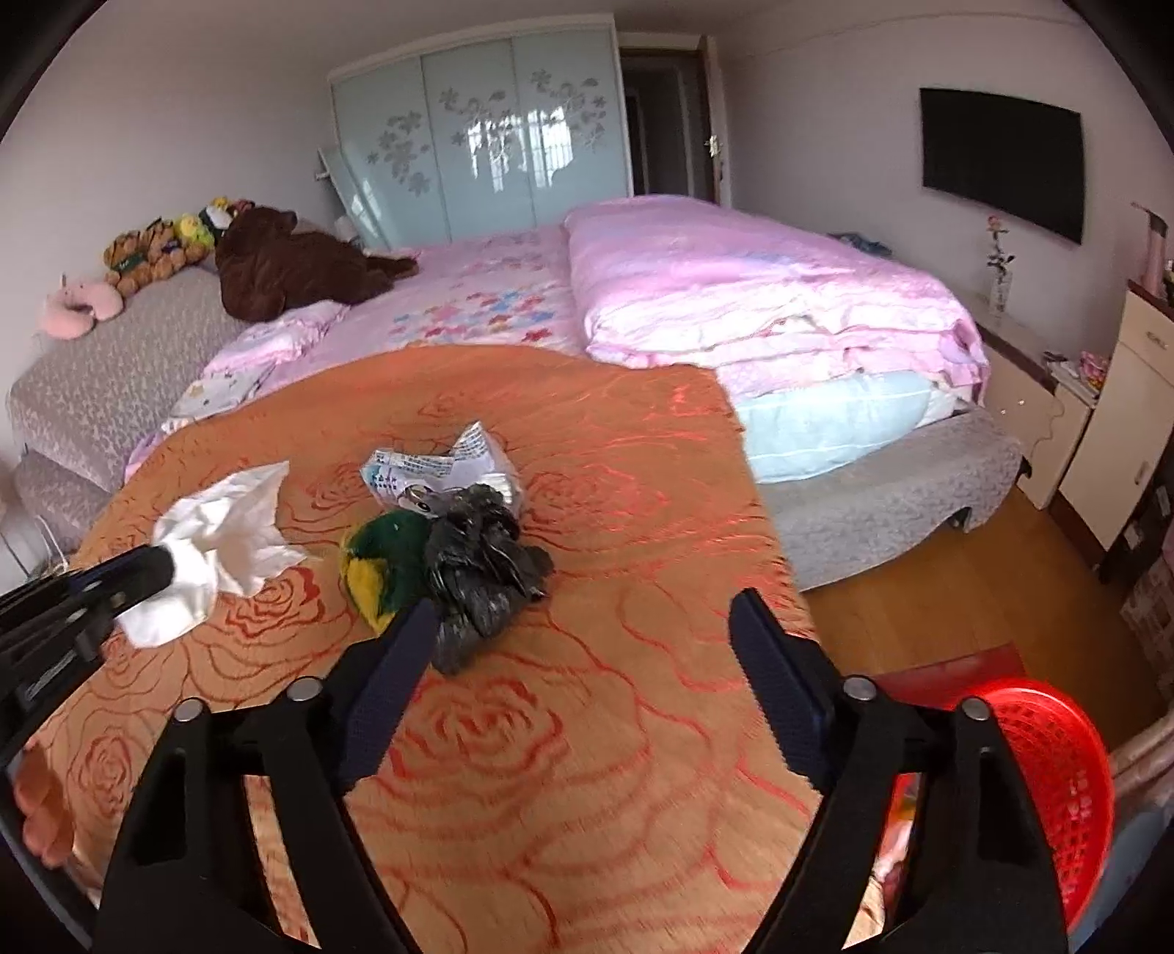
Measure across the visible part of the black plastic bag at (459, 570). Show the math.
Real size ≈ 4.5 cm
Edges: (429, 535), (506, 625)
Size in the image = √((506 - 429)² + (625 - 535)²) = 118 px
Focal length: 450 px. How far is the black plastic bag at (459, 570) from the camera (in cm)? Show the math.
Distance from the camera = focal length × real size / size in the image = 450 × 4.5 / 118 = 17.2 cm
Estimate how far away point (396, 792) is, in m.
0.13
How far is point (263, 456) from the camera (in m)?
0.31
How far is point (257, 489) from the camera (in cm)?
18.4
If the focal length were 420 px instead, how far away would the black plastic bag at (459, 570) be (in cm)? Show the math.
Distance from the camera = focal length × real size / size in the image = 420 × 4.5 / 118 = 16.0 cm
